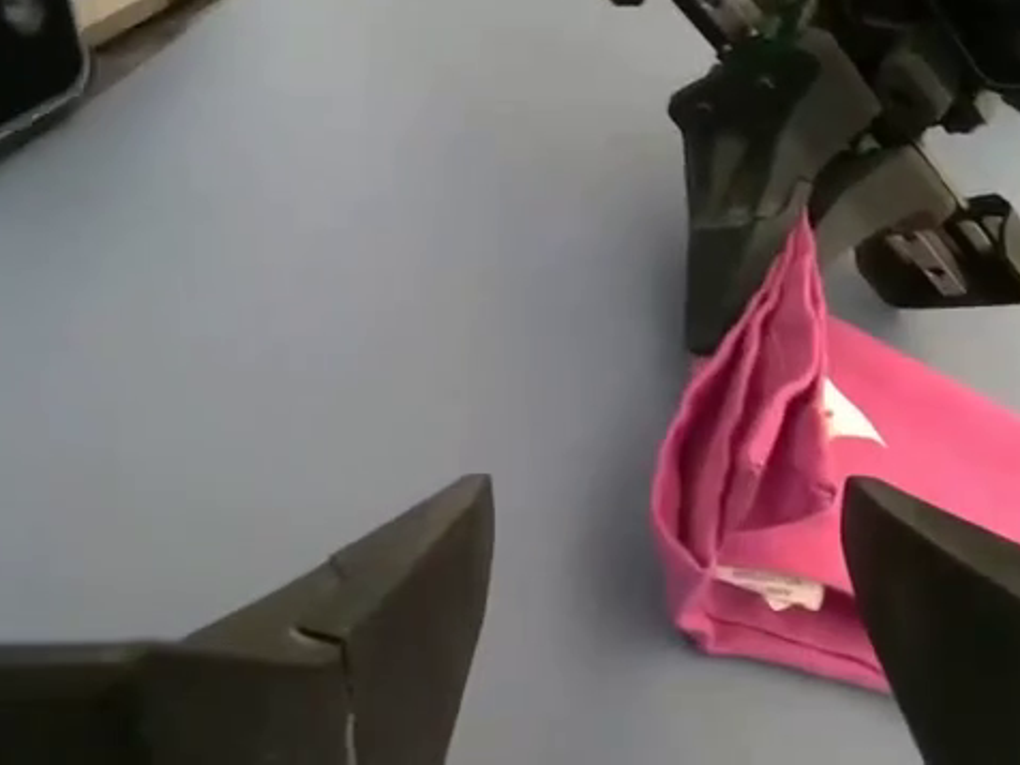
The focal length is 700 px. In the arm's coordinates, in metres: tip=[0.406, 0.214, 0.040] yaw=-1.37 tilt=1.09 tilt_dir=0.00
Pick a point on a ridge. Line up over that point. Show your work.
Ridge: pixel (781, 337)
Going straight down, the gripper lands at: (566, 610)
Gap right in the image ≈ 0.042 m
Gap up in the image ≈ 0.061 m
Image right, in the arm's axes = (cos(yaw), sin(yaw)) = (cos(-1.37), sin(-1.37)) = (0.199, -0.980)
Image up, in the arm's axes = (-sin(yaw), cos(yaw)) = (0.980, 0.199)
Move = gap right × image right + gap up × image up = 0.042 × (0.199, -0.980) + 0.061 × (0.980, 0.199) = (0.068, -0.029) m
Target = tip + move = (0.406, 0.214) + (0.068, -0.029) = (0.474, 0.185) m
Distance to move = √(0.068² + (-0.029)²) = 0.074 m
Lined up to begin with (within 0.02 m)? 0.074 ≥ 0.02, so no
